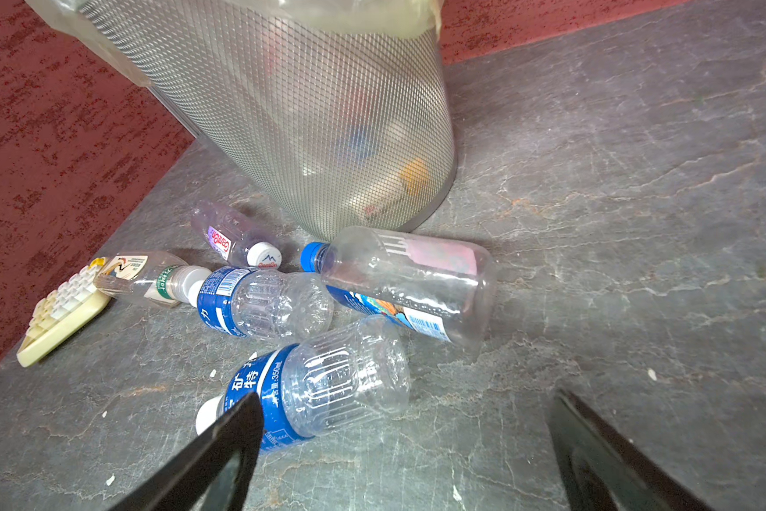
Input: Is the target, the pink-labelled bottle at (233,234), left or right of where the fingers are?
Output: left
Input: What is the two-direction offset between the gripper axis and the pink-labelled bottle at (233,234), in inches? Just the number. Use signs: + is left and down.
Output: [7.4, 2.3]
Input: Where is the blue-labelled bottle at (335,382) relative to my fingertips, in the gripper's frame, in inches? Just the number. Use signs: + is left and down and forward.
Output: [1.6, 2.9, 2.8]
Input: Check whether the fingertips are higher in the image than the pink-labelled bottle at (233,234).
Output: no
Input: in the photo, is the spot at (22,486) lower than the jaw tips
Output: yes
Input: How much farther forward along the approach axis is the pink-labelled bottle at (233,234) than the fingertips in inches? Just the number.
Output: 9.6
